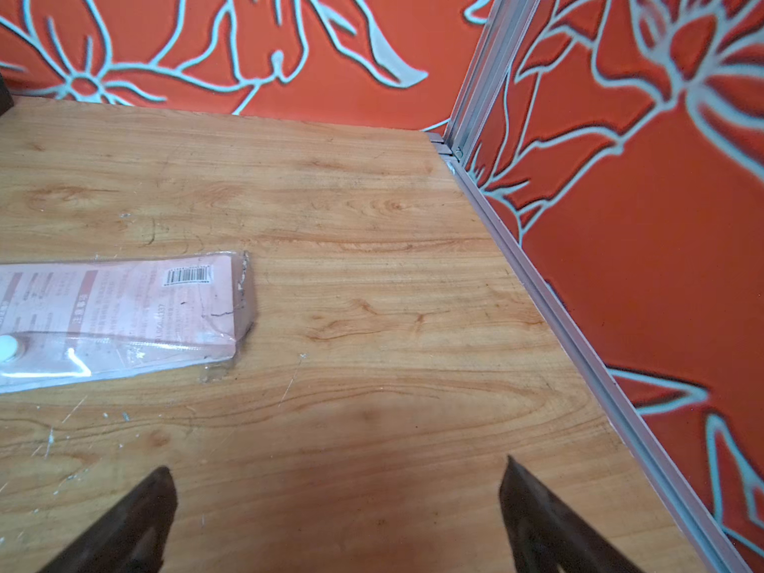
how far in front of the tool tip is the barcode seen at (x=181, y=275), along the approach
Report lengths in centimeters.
Roughly 13.8 centimeters ahead of the tips.
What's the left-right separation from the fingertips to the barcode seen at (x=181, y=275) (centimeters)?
Something like 10.5 centimeters left.
